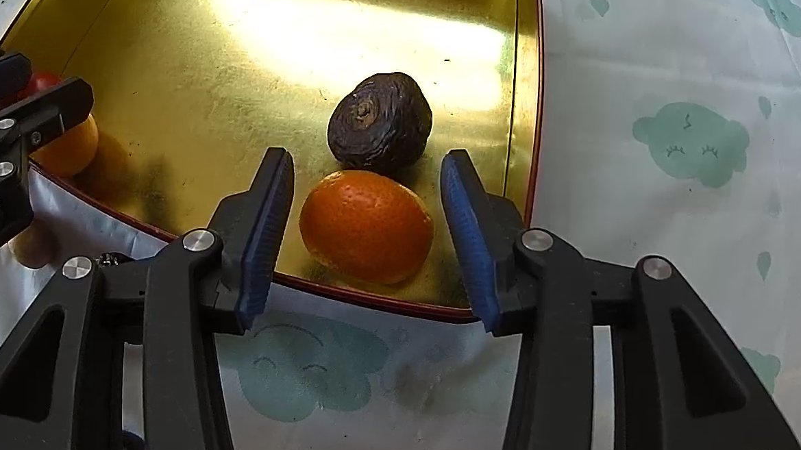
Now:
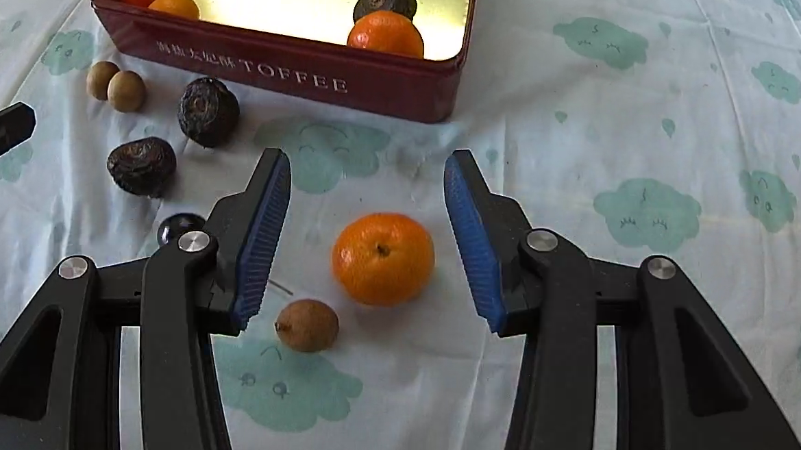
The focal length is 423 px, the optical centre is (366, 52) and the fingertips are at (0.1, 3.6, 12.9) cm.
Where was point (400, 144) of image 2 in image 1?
[404, 361]
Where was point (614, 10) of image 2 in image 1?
[706, 84]
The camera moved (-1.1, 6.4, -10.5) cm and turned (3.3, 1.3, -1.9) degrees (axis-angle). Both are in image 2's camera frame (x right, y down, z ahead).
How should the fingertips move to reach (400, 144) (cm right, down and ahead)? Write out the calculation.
Match in image 1: (404, 361)
Lens distortion: too large to triangulate
Depth by eye ≈ 21.4 cm
Right of the camera = (x − centre x) × depth ÷ focal length = (400 − 366) × 21.4 ÷ 423 = 1.7 cm
Down from the camera = (y − centre y) × depth ÷ focal length = (144 − 52) × 21.4 ÷ 423 = 4.7 cm
From the fingertips = (right, down, depth) − fingertips = (1.7, 4.7, 21.4) − (0.1, 3.6, 12.9) = (1.6, 1.1, 8.5) cm
Between the fingers? no
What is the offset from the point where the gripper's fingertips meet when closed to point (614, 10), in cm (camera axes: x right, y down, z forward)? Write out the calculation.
Match in image 1: (706, 84)
Lens distortion: too large to triangulate
Depth by eye ≈ 27.3 cm
Right of the camera ≈ 18.3 cm
Down from the camera ≈ -3.1 cm
From the fingertips = (right, down, depth) − fingertips = (18.3, -3.1, 27.3) − (0.1, 3.6, 12.9) = (18.2, -6.7, 14.4) cm
Between the fingers? no
